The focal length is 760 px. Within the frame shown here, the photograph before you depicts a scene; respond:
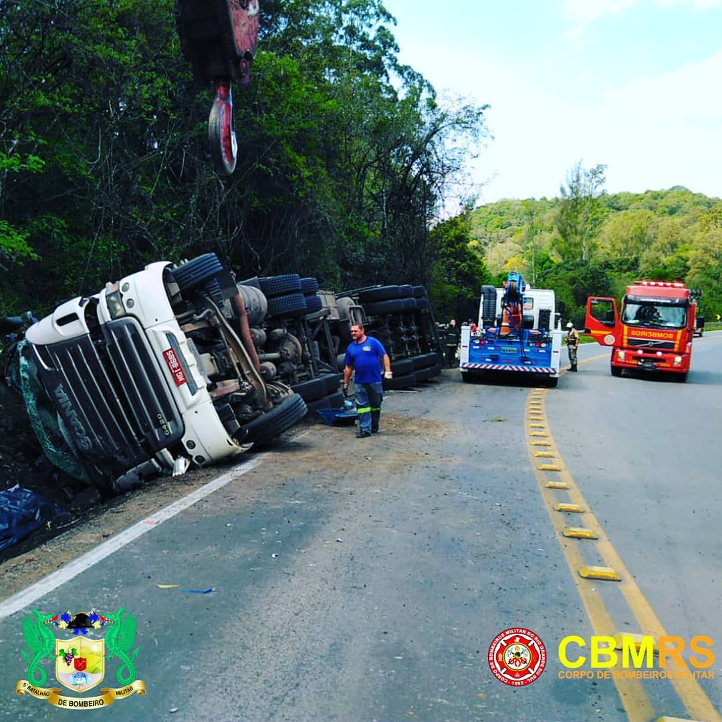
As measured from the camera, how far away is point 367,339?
10.7 metres

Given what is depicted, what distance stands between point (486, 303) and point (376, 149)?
11.6 meters

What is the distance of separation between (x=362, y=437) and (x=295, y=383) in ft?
5.67

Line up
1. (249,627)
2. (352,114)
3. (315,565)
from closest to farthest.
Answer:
(249,627), (315,565), (352,114)

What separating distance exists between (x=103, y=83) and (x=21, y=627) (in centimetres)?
1266

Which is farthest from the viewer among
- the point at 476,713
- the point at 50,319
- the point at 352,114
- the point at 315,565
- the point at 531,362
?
the point at 352,114

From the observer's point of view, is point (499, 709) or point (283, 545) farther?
point (283, 545)

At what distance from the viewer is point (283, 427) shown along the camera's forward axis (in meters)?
8.73

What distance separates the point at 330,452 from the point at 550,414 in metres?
5.77

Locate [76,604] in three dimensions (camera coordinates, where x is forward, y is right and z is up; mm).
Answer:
(4246, -1582, -1351)

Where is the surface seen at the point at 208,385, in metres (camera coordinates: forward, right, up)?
(8.08, -1.61, -0.26)

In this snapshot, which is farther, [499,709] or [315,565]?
[315,565]

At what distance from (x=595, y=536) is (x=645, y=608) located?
1409 millimetres

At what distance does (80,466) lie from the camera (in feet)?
25.0

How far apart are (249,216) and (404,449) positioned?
40.5 feet

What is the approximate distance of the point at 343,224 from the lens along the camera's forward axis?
24656 millimetres

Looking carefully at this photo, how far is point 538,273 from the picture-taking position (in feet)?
245

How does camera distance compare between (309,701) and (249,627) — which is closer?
(309,701)

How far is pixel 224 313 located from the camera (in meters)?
9.05

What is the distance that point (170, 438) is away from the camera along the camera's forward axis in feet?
24.6

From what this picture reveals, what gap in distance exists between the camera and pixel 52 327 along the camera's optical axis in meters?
7.46

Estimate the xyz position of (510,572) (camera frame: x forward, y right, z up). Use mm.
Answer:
(4980, 975, -1380)

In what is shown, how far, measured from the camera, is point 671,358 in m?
21.2
